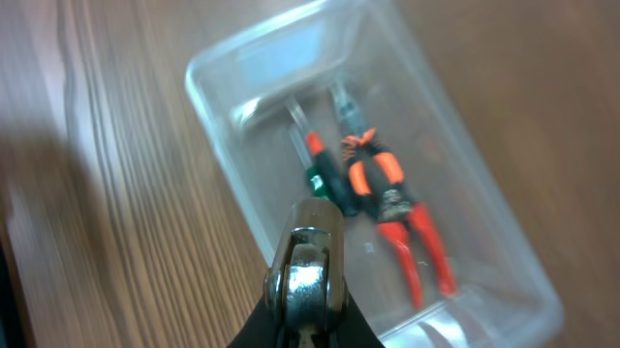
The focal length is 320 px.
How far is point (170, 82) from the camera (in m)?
0.354
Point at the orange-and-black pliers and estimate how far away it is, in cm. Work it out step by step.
Pixel: (401, 214)
Edges: (363, 206), (403, 185)
Span in pixels = √((403 - 363)² + (206 - 185)²) = 45 px
Physical span ≈ 4.7 cm
Distance from the camera = focal length · physical span / span in pixels = 320 · 4.7 / 45 = 33.4 cm
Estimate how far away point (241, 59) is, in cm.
28.6
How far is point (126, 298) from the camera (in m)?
0.316
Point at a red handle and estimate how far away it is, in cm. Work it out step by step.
Pixel: (392, 230)
Edges: (389, 223), (423, 294)
Span in pixels = √((423 - 389)² + (294 - 223)²) = 79 px
Physical span ≈ 8.6 cm
Distance from the camera = focal length · physical span / span in pixels = 320 · 8.6 / 79 = 34.8 cm
